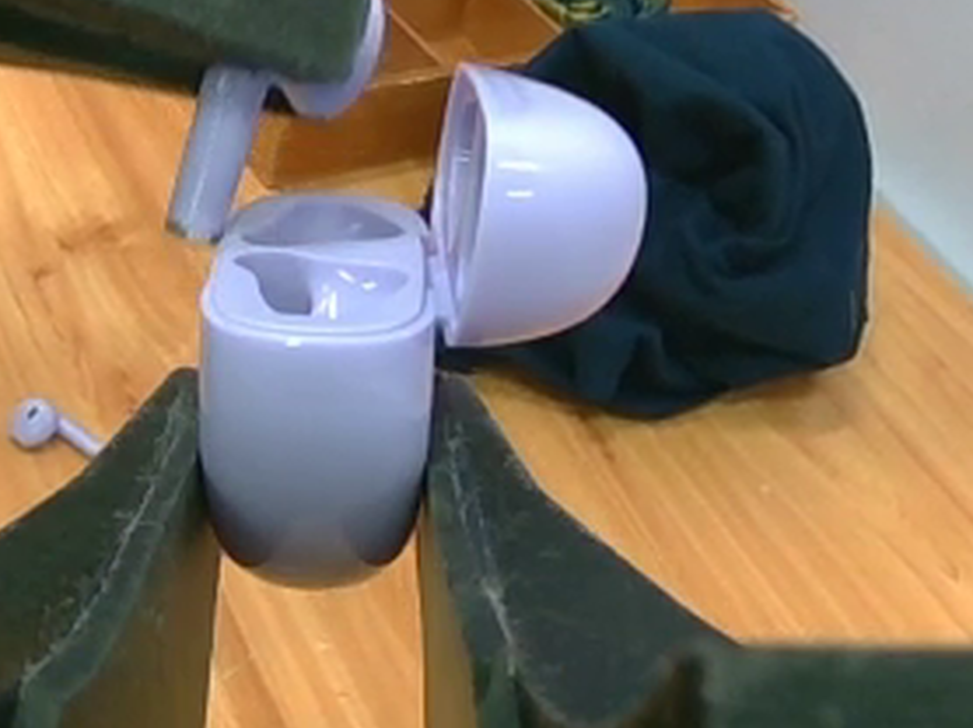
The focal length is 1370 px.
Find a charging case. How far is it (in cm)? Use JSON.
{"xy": [334, 299], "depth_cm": 12.1}
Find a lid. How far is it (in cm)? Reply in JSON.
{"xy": [544, 187], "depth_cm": 11.5}
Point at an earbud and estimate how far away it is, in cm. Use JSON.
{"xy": [36, 421], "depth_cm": 46.3}
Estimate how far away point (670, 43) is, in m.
0.56
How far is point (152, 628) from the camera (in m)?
0.09
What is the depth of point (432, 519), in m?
0.10
